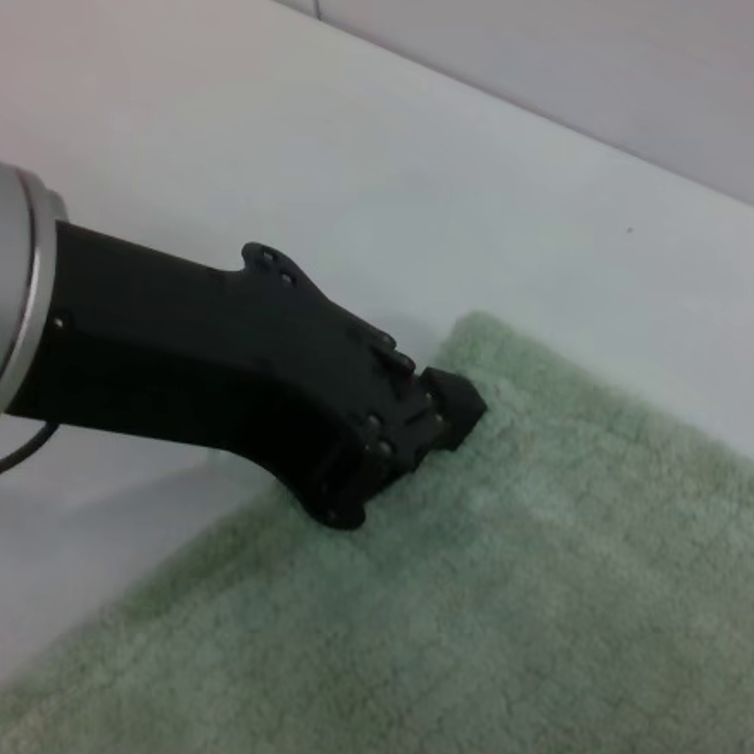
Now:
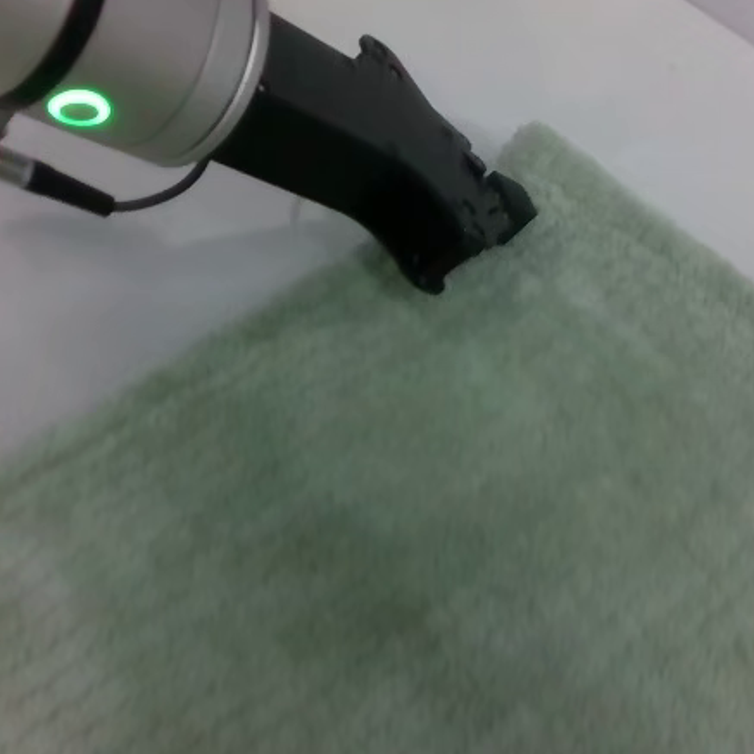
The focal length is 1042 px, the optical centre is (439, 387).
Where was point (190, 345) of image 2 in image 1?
[62, 637]
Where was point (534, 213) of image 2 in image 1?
[481, 412]
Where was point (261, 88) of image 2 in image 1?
[58, 323]
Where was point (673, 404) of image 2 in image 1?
[674, 635]
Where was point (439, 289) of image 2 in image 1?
[357, 522]
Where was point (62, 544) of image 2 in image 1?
out of view
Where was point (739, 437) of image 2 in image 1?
out of view
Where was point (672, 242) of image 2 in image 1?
[648, 427]
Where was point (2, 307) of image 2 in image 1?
out of view
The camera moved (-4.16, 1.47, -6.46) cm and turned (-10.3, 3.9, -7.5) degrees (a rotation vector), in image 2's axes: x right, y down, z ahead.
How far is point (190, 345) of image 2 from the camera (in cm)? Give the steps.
In image 1: (62, 637)
Lens distortion: small
Corrected for the turn = (62, 637) rotated by (10.3, -3.9, 7.5) degrees = (-28, 394)
Parallax in x = -28 − 190 = -218 px
Pixels from centre = -28 − 439 = -467 px
Depth = (focal length × move right − pixels from centre × move ahead) / parallax = (1042 × (-4.16) − (-467) × (-6.46)) / (-218) = (-4334.72 − 3016.82) / (-218) = -7351.54 / (-218) = 33.7 cm
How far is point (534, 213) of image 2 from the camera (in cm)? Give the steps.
In image 1: (481, 412)
Lens distortion: small
Corrected for the turn = (481, 412) rotated by (10.3, -3.9, 7.5) degrees = (419, 225)
Parallax in x = 419 − 534 = -115 px
Pixels from centre = 419 − 439 = -20 px
Depth = (focal length × move right − pixels from centre × move ahead) / parallax = (1042 × (-4.16) − (-20) × (-6.46)) / (-115) = (-4334.72 − 129.2) / (-115) = -4463.92 / (-115) = 38.8 cm
